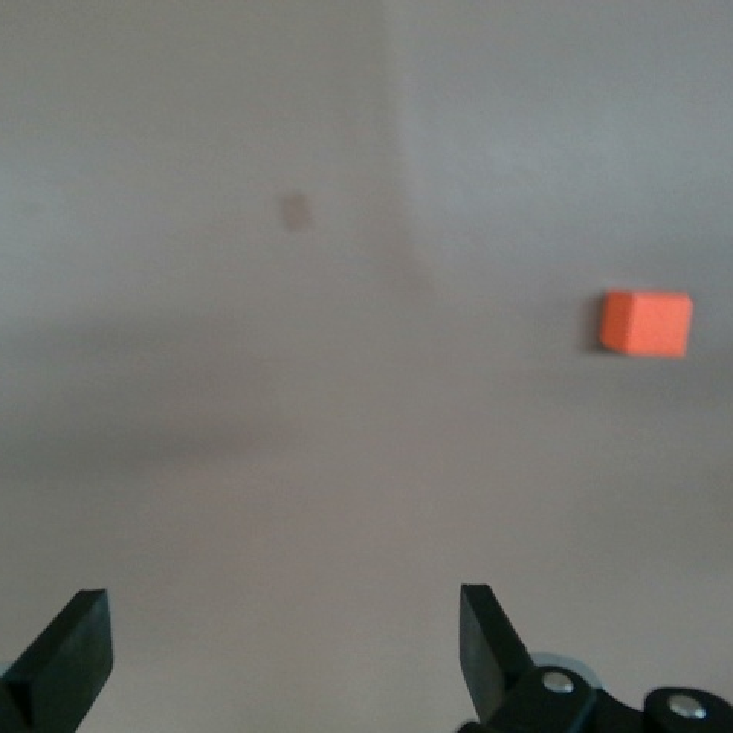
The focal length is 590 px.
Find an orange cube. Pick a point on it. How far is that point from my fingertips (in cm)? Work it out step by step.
Where the fingertips would meet: at (288, 597), depth ≈ 16.4 cm
Orange cube: at (645, 324), depth ≈ 48.2 cm
Forward = object depth − fingertip depth = 48.2 − 16.4 = 31.8 cm
Right of the fingertips ≈ 27.2 cm
Down from the fingertips ≈ -10.2 cm
Distance = √(forward² + right² + down²) = √(31.8² + 27.2² + (-10.2)²) = 43.1 cm
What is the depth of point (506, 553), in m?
0.58
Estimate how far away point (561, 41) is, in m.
0.47
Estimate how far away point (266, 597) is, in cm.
58.7
